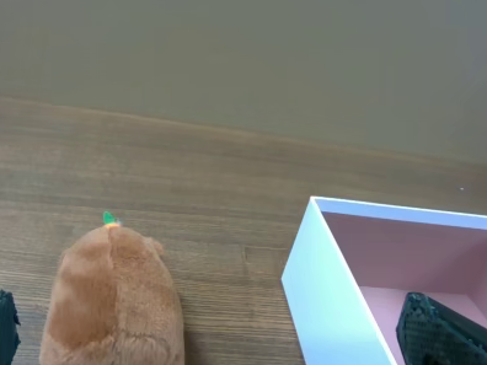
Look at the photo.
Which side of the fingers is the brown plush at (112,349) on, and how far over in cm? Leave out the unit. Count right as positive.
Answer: -5.0
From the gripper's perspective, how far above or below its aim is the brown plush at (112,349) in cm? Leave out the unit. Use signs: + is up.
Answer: -10.1
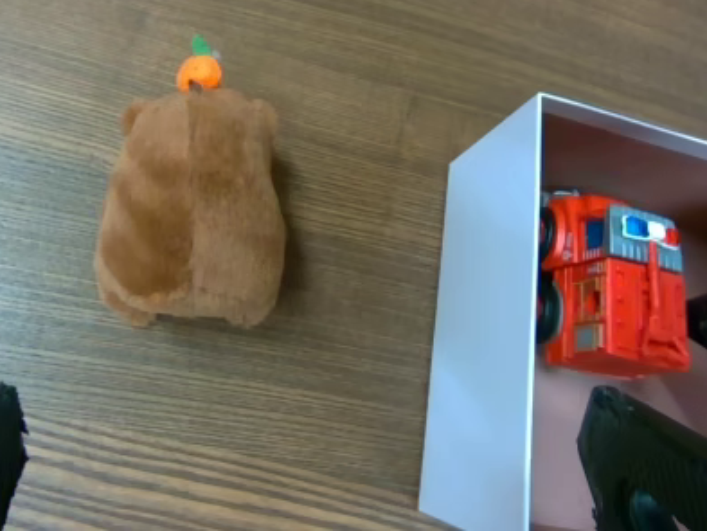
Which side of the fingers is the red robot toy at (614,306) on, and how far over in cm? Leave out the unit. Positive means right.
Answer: 13.7
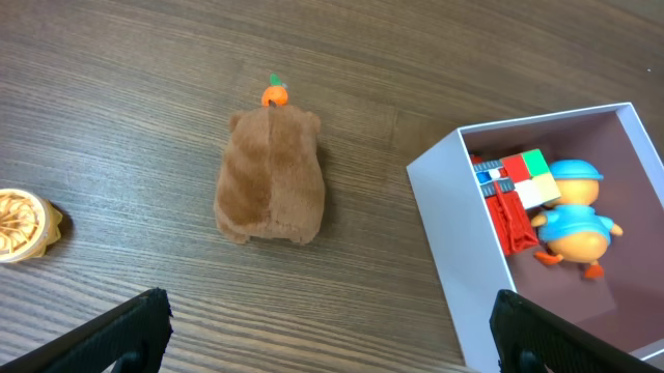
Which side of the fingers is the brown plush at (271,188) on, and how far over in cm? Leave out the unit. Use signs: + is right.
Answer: -3.9
